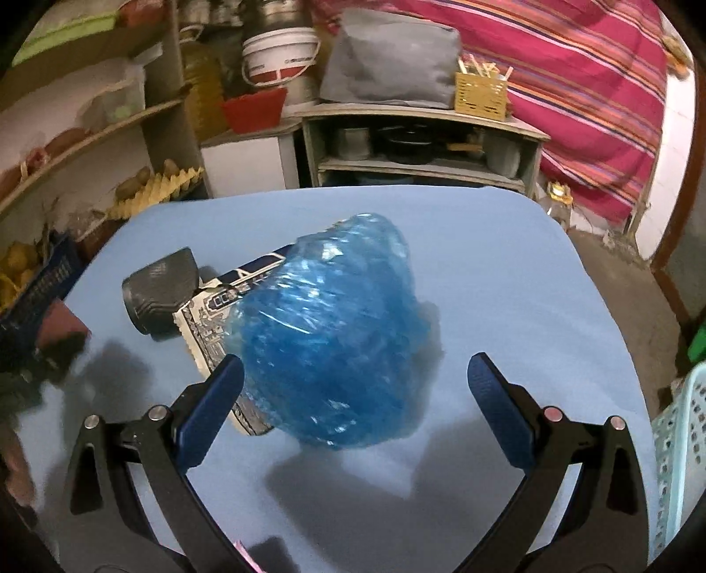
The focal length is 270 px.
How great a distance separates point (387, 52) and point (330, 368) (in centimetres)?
88.6

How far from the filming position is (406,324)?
4.92 inches

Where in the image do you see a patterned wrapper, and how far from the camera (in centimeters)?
[212,321], 13.4 centimeters

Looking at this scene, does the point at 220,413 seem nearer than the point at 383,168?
Yes

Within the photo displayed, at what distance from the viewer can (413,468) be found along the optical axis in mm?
123

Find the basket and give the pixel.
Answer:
(680, 445)

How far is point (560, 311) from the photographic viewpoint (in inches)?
7.46

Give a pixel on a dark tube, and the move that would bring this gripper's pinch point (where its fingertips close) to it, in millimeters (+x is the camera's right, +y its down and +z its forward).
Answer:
[161,295], offset (-156, -25, 52)

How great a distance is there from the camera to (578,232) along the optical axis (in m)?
1.12

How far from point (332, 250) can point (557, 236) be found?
31.2cm

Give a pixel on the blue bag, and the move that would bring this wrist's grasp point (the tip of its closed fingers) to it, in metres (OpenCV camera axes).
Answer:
[331,339], offset (-0.009, -0.014, -0.026)

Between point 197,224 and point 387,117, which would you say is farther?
point 387,117

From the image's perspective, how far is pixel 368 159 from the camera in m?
0.87

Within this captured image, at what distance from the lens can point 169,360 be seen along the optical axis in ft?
0.60

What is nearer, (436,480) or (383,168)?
(436,480)

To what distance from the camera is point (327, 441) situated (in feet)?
0.42

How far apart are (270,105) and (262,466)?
87.9 cm

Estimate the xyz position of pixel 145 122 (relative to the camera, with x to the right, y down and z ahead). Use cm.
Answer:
(-75.1, -57.3, 64.2)

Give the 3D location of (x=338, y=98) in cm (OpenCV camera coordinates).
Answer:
(-5.3, -66.0, 83.0)

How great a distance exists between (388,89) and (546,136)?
0.50 m

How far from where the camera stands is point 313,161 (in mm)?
832
